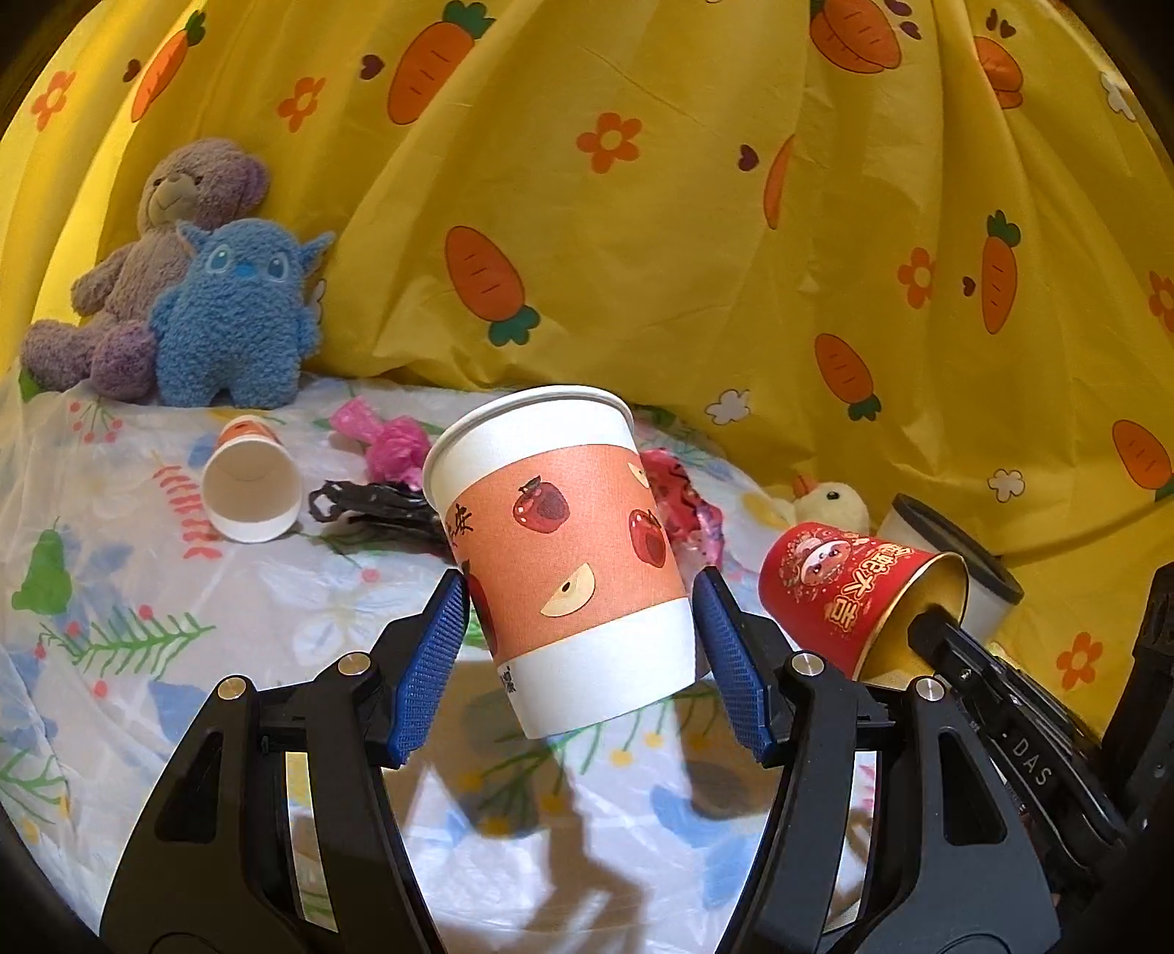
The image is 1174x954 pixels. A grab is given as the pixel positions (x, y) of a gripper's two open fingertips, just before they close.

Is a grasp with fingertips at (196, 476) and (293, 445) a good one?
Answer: Yes

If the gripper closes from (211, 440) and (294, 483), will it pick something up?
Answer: No

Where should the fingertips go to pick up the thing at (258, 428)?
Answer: [[190, 468], [306, 453]]

